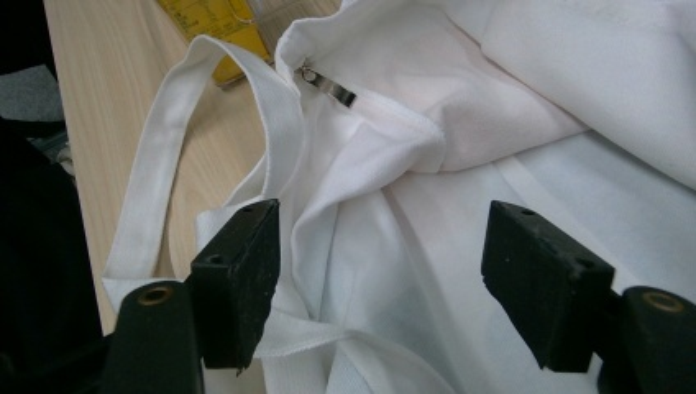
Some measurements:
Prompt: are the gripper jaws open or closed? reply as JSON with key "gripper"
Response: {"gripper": "open"}

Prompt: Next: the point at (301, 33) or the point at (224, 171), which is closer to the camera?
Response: Closer: the point at (301, 33)

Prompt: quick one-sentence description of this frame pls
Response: Two black gripper jaws are over a rumpled white fabric bag with a strap and a small metal zipper pull, with a yellow item partly visible at the top.

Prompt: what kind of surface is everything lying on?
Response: A light wood-grain tabletop.

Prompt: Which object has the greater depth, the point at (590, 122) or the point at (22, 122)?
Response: The point at (22, 122) is more distant.

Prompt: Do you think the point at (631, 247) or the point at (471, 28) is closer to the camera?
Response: Closer: the point at (631, 247)

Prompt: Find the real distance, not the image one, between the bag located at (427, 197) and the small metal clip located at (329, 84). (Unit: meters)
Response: Best guess: 0.081 meters.

